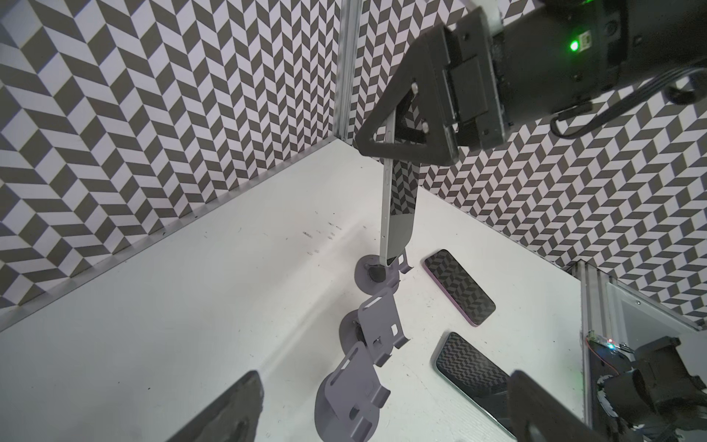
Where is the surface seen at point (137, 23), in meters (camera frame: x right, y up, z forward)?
(-0.281, 0.235, 0.287)

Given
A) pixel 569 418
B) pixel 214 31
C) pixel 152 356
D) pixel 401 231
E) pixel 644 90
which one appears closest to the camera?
pixel 569 418

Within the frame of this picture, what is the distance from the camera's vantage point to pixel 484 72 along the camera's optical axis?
0.431 feet

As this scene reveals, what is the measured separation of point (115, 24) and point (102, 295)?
12.16 inches

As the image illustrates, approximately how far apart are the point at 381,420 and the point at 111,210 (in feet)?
1.520

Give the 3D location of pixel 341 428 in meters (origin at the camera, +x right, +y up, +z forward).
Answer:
(-0.049, -0.216, 0.304)

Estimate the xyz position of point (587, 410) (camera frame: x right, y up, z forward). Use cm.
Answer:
(32.3, -24.7, 38.6)

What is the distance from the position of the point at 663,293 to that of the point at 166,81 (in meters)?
1.008

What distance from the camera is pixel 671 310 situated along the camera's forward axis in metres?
0.569

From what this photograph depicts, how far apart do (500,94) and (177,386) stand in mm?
425

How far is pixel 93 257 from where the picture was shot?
360 mm

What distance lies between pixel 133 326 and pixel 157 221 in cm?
17.1

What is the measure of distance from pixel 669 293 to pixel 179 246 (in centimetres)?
99.0

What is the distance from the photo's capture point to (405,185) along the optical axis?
222mm

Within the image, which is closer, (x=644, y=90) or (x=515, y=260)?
(x=644, y=90)

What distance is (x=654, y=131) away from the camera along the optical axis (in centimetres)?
43.3

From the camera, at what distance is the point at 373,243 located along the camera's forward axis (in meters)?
0.497

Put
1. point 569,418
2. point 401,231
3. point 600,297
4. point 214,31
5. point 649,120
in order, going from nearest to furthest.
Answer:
point 569,418
point 401,231
point 214,31
point 649,120
point 600,297

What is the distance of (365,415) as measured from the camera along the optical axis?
0.274 m

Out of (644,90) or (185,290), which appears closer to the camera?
(644,90)

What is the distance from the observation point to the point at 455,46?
0.448ft

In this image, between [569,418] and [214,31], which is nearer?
[569,418]

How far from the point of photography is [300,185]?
551 mm
